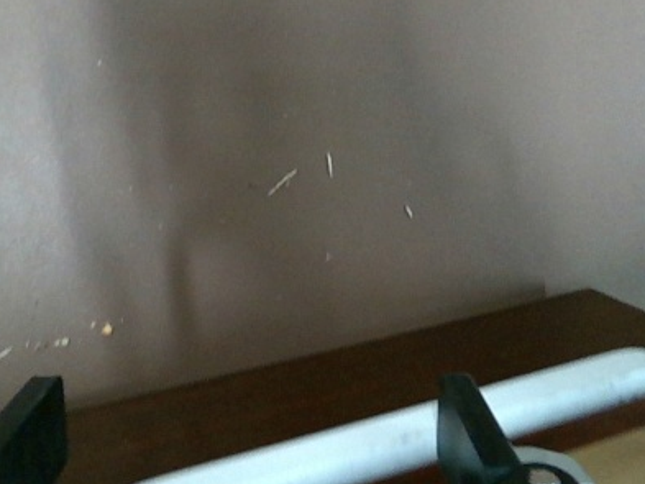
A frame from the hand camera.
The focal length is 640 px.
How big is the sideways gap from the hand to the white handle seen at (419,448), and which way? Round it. 5 cm to the right or so.
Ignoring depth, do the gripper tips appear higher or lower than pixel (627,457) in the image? In the image, the gripper tips appear higher than pixel (627,457).
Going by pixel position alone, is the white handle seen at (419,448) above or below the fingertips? In the image, the white handle seen at (419,448) is below the fingertips.
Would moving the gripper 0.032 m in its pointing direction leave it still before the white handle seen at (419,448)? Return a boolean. False
